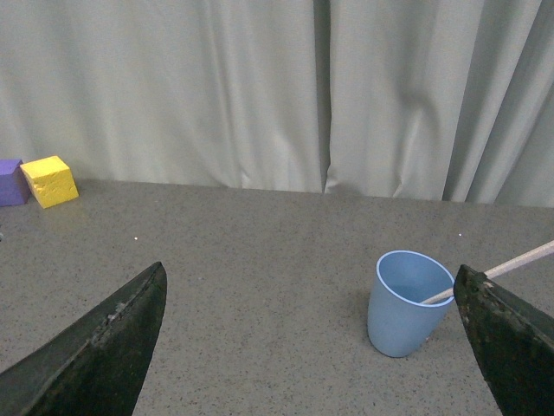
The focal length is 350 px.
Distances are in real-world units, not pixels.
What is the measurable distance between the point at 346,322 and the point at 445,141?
14.92 inches

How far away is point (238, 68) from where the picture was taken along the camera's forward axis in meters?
0.550

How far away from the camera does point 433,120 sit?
23.13 inches

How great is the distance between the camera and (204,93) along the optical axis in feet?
1.912

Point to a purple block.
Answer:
(10,182)

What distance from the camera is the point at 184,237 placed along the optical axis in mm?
553

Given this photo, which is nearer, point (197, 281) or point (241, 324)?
point (241, 324)

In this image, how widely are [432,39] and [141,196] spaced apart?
55.7cm

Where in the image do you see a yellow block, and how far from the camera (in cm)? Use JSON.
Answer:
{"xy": [48, 181], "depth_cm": 57.6}

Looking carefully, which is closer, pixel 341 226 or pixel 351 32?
pixel 351 32

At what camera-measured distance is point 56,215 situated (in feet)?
1.903

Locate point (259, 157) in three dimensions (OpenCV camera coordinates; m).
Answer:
(-0.032, -0.103, 0.643)

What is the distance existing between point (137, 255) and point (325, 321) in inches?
11.26

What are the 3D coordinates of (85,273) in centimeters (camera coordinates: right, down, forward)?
(-26.2, 8.3, 47.0)

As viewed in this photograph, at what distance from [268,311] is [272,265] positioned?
0.086 meters

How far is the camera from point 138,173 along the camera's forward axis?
677 mm

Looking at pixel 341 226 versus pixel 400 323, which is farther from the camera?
pixel 341 226

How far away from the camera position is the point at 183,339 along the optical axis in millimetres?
394

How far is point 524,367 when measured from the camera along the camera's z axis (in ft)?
0.240
